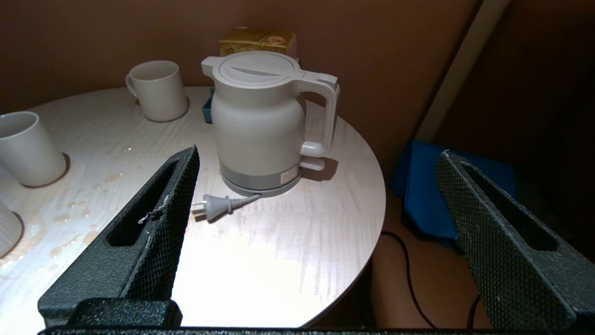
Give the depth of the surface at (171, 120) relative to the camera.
58.1 centimeters.
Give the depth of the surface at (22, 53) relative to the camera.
64.9 centimeters.
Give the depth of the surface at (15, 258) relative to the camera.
37.2 centimeters.
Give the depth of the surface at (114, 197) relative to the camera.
43.9 centimeters.
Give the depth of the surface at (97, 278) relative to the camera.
6.2 centimeters.
